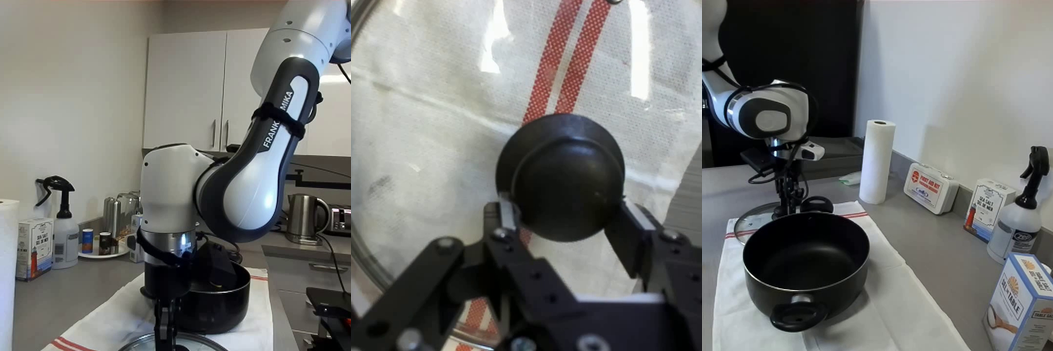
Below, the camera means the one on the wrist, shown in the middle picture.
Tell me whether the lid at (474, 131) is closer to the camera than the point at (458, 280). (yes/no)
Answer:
No.
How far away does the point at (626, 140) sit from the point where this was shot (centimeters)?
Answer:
The camera is 20.6 centimeters from the point at (626, 140).
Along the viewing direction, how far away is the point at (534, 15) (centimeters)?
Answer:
Roughly 18.4 centimeters from the viewpoint.
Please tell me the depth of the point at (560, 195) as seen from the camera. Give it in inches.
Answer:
6.0 inches or so.
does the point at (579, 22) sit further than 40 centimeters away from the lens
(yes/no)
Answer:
No.
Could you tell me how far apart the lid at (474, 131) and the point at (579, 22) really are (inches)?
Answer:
It's about 3.1 inches.
